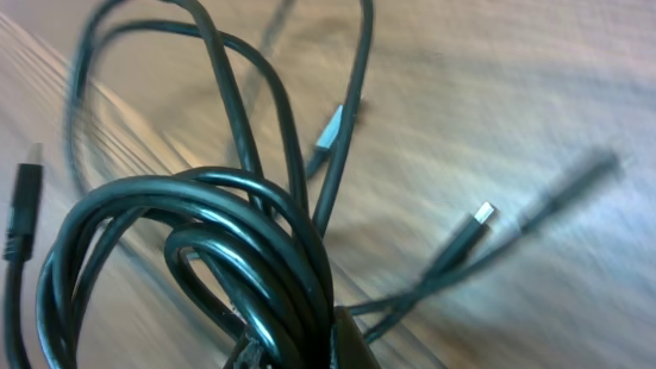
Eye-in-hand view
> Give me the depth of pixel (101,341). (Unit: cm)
21.9 centimetres
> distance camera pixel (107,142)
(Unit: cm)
26.0 centimetres
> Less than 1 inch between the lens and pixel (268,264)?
no
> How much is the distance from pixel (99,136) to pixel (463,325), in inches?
10.2 inches
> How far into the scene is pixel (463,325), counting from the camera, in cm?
13.9 centimetres
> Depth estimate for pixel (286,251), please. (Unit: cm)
8.6 centimetres
